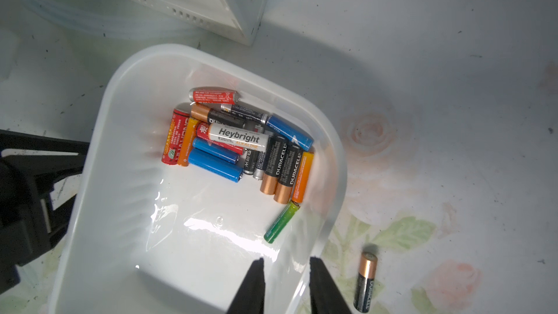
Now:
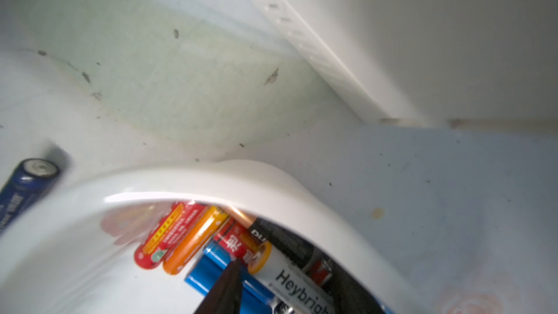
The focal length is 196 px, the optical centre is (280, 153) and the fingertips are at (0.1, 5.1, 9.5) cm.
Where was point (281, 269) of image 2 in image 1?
[220, 128]
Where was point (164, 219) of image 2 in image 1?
[168, 132]
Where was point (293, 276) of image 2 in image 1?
[228, 129]
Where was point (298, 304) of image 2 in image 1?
[237, 140]
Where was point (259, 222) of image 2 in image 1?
[210, 113]
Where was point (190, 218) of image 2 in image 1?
[178, 125]
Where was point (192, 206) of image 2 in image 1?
[177, 117]
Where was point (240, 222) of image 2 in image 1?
[203, 119]
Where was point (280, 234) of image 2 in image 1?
[223, 116]
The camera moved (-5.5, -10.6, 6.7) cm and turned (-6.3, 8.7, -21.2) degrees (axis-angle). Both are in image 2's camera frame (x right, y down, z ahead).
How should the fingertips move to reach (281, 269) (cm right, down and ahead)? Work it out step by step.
Match in image 1: (220, 128)
Lens distortion: small
With the camera's turn undone = (220, 128) rotated by (6.3, -8.7, 21.2) degrees = (203, 76)
Shift in y = 76 - 269 = -193 px
Pixels from centre = 76 - 153 = -77 px
Depth = (focal length × move down - pixels from centre × move ahead) / shift = (196 × (-10.6) - (-77) × 6.7) / (-193) = (-2077.6 - (-515.9)) / (-193) = -1561.7 / (-193) = 8.1 cm
Right of the camera ≈ 0.1 cm
Down from the camera ≈ 4.5 cm
Offset = (right, down, depth) - fingertips = (0.1, 4.5, 8.1) - (0.1, 5.1, 9.5) = (0.0, -0.6, -1.4) cm
If I closed now, would that point be between the fingertips? maybe
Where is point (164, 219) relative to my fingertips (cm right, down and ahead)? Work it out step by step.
Match in image 1: (168, 132)
Lens distortion: small
With the camera's turn undone = (168, 132) rotated by (6.3, -8.7, 21.2) degrees = (143, 56)
Shift in y = 56 - 219 = -163 px
Pixels from centre = 56 - 153 = -97 px
Depth = (focal length × move down - pixels from centre × move ahead) / shift = (196 × (-10.6) - (-97) × 6.7) / (-163) = (-2077.6 - (-649.9)) / (-163) = -1427.7 / (-163) = 8.8 cm
Right of the camera ≈ -5.2 cm
Down from the camera ≈ 2.8 cm
Offset = (right, down, depth) - fingertips = (-5.2, 2.8, 8.8) - (0.1, 5.1, 9.5) = (-5.3, -2.3, -0.7) cm
If I closed now, would that point be between the fingertips? no
